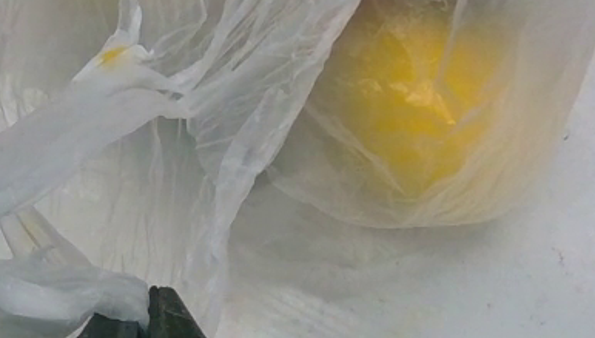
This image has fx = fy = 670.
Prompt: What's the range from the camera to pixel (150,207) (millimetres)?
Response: It's about 167 millimetres away.

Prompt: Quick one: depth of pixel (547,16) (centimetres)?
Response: The camera is 22.6 centimetres from pixel (547,16).

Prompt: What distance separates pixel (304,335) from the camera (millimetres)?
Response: 302 millimetres.

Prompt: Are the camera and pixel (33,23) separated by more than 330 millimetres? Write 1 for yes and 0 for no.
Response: 0

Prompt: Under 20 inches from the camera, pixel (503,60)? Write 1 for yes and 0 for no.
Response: 1

